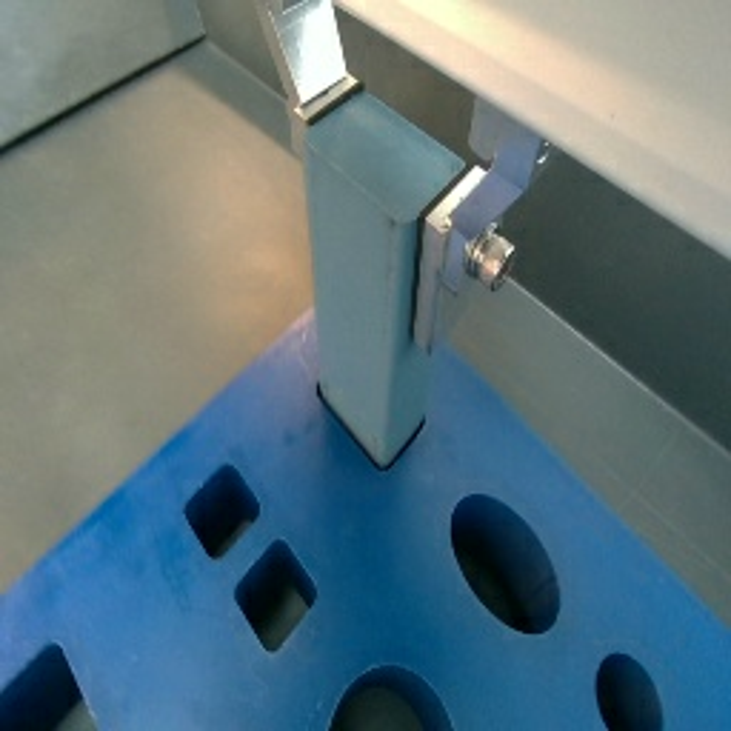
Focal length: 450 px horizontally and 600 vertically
- Determine whether the spot at pixel [335, 509] or the spot at pixel [198, 207] is closer to the camera.
- The spot at pixel [335, 509].
- Depth estimate for the spot at pixel [566, 72], please. Use centimeters.
- Approx. 7.0 cm.
- Which one's nearer, the spot at pixel [612, 44] or the spot at pixel [212, 555]?
- The spot at pixel [612, 44].
- The spot at pixel [566, 72] to the spot at pixel [612, 44], how far? Use centimeters.
- Approx. 0.7 cm.
- Please report the distance between the lens and the spot at pixel [98, 666]. Use centimeters.
- Approx. 14.5 cm.
- Estimate the distance between the camera and the spot at pixel [201, 563]. Use centimeters.
- Approx. 16.2 cm.
- How far is the spot at pixel [212, 555] from the spot at pixel [335, 509]? Use centimeters.
- Approx. 7.0 cm.
